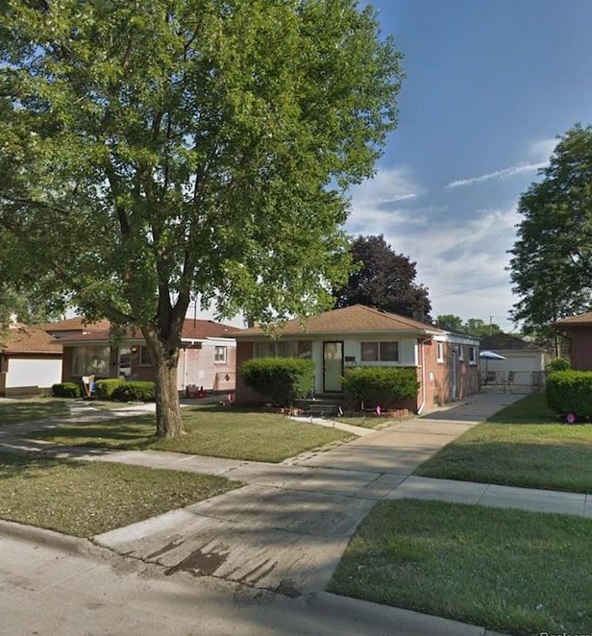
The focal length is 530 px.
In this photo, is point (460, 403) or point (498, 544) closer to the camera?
point (498, 544)

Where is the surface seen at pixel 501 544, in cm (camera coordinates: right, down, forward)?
(199, 219, 509)

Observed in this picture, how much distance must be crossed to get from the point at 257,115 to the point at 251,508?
584cm

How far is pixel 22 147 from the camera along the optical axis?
7.89 meters

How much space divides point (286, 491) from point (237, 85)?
20.4ft

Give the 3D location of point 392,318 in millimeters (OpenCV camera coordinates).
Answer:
(3696, 20, 20125)

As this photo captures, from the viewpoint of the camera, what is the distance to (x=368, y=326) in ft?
61.9

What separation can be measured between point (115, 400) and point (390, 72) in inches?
709

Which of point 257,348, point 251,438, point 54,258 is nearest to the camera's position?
point 54,258

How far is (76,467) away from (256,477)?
325 centimetres

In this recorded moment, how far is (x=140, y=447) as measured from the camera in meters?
11.0

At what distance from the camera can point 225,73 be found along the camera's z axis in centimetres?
823

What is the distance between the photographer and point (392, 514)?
618cm

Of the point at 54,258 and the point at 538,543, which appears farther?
the point at 54,258

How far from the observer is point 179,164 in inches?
344

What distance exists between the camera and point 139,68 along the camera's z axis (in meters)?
8.57

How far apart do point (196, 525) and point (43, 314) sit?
898cm

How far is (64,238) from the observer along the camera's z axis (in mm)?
9891

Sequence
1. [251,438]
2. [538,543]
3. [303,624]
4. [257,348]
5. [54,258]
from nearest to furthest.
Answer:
[303,624], [538,543], [54,258], [251,438], [257,348]

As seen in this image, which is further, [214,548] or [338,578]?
[214,548]

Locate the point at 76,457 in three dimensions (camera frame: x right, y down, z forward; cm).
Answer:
(-421, 268, 1008)

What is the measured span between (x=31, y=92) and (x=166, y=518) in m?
6.62

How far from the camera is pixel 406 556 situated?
4832mm
